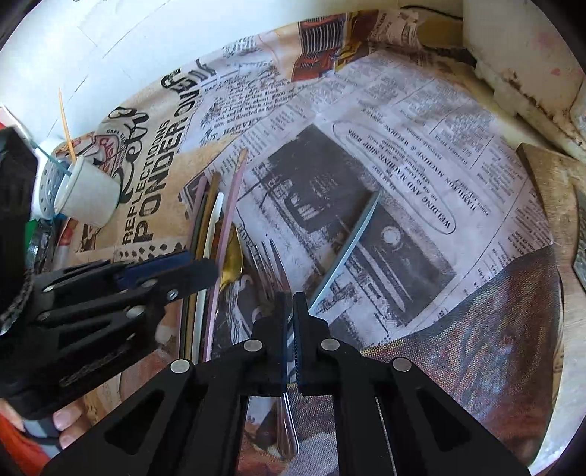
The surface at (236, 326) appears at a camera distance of 156 mm.
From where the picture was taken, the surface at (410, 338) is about 119 mm away.
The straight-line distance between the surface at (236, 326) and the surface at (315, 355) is 97 mm.
